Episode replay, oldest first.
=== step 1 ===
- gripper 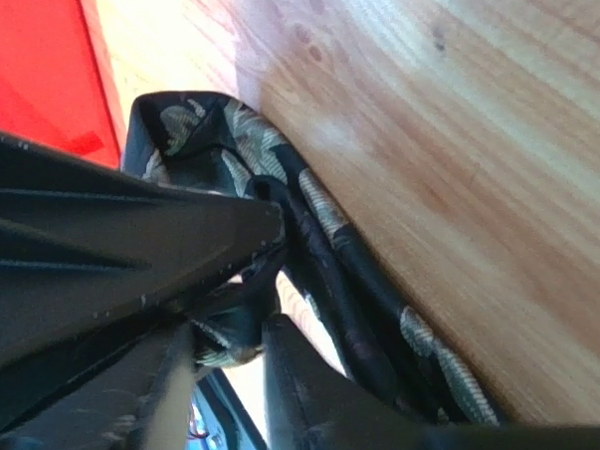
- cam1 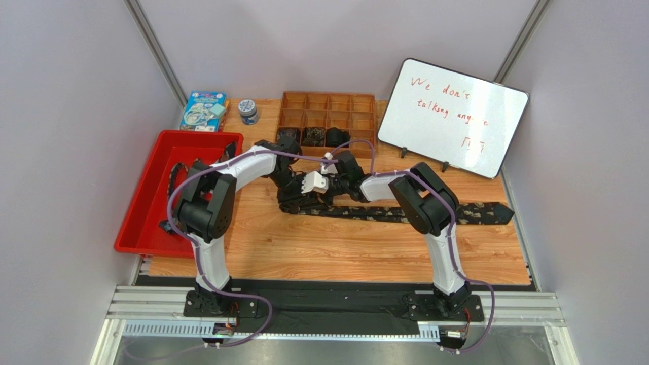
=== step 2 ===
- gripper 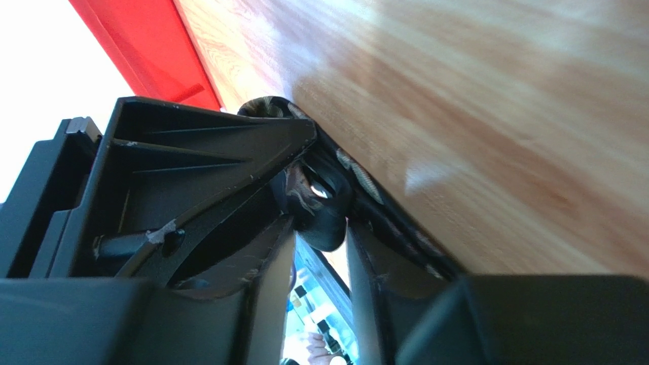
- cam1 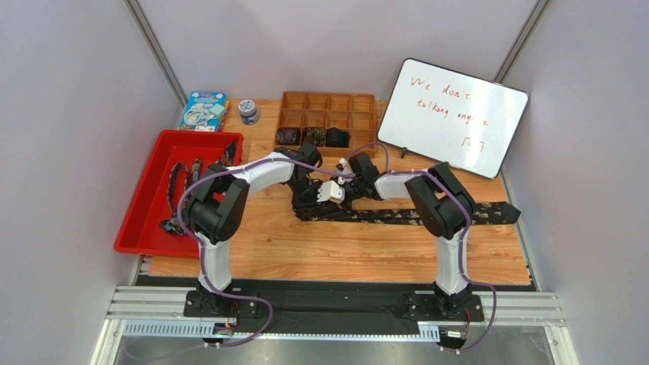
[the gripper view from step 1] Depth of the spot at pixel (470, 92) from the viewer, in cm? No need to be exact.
10 cm
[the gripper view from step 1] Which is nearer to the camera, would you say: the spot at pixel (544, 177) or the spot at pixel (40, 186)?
the spot at pixel (544, 177)
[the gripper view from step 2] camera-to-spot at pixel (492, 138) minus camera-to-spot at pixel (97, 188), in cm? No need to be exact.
-3 cm
